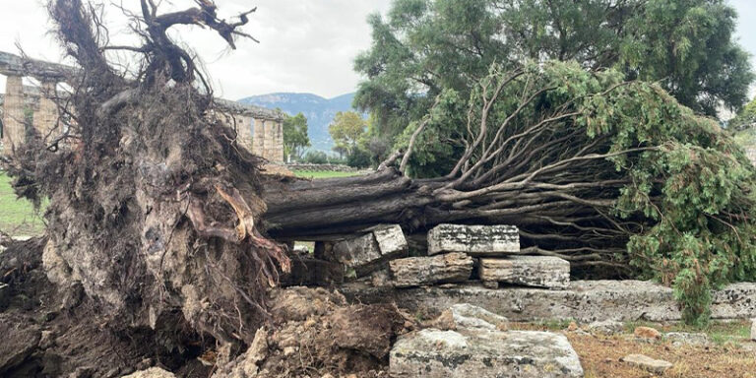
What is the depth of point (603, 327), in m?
5.301
